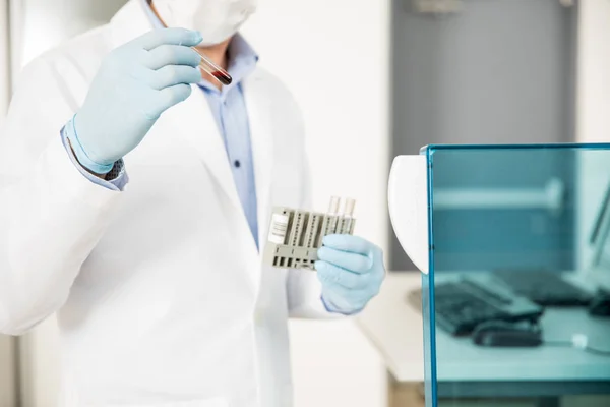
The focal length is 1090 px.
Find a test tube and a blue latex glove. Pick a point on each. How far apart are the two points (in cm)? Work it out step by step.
Test tube: pixel (214, 69), depth ≈ 130.2 cm
Blue latex glove: pixel (133, 95), depth ≈ 125.0 cm
Difference in the image plane ≈ 9.5 cm
Depth difference = 130.2 - 125.0 = 5.2 cm
Distance = sqrt(difference in the image plane^2 + depth difference^2) = sqrt(9.5^2 + 5.2^2) = 10.8 cm
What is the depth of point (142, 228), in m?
1.41
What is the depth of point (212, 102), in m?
1.52
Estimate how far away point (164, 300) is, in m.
1.40
